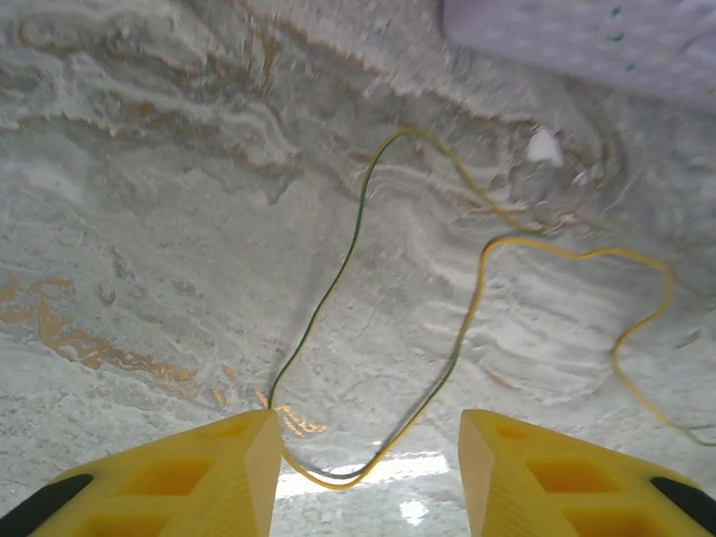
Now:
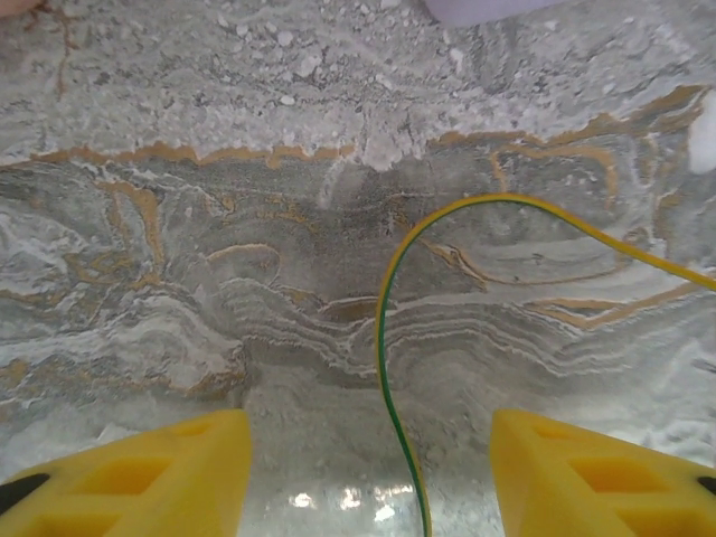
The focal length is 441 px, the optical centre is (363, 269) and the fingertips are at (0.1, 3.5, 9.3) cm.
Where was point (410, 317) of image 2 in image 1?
[391, 174]
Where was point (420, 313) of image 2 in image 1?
[397, 174]
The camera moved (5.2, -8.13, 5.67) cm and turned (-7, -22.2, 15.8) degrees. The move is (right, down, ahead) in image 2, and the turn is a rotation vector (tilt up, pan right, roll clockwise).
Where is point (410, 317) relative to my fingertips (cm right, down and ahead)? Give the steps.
In image 1: (391, 174)
Lens distortion: small
With the camera's turn undone = (391, 174) rotated by (7, 22.2, -15.8) degrees = (538, 73)
Parallax in y = 73 - 317 = -244 px
Pixels from centre = 73 - 269 = -196 px
Depth = (focal length × move down - pixels from centre × move ahead) / parallax = (441 × (-8.13) - (-196) × 5.67) / (-244) = (-3585.33 - (-1111.32)) / (-244) = -2474.01 / (-244) = 10.1 cm
Right of the camera = (x - centre x) × depth / focal length = (410 - 363) × 10.1 / 441 = 1.1 cm
Down from the camera = (y - centre y) × depth / focal length = (317 - 269) × 10.1 / 441 = 1.1 cm
From the fingertips = (right, down, depth) - fingertips = (1.1, 1.1, 10.1) - (0.1, 3.5, 9.3) = (1.0, -2.4, 0.8) cm
Is that point where the fingertips would close? no
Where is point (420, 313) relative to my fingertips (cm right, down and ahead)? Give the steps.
In image 1: (397, 174)
Lens distortion: small
With the camera's turn undone = (397, 174) rotated by (7, 22.2, -15.8) degrees = (545, 70)
Parallax in y = 70 - 313 = -243 px
Pixels from centre = 70 - 269 = -199 px
Depth = (focal length × move down - pixels from centre × move ahead) / parallax = (441 × (-8.13) - (-199) × 5.67) / (-243) = (-3585.33 - (-1128.33)) / (-243) = -2457 / (-243) = 10.1 cm
Right of the camera = (x - centre x) × depth / focal length = (420 - 363) × 10.1 / 441 = 1.3 cm
Down from the camera = (y - centre y) × depth / focal length = (313 - 269) × 10.1 / 441 = 1.0 cm
From the fingertips = (right, down, depth) - fingertips = (1.3, 1.0, 10.1) - (0.1, 3.5, 9.3) = (1.2, -2.5, 0.8) cm
Is that point where the fingertips would close? no
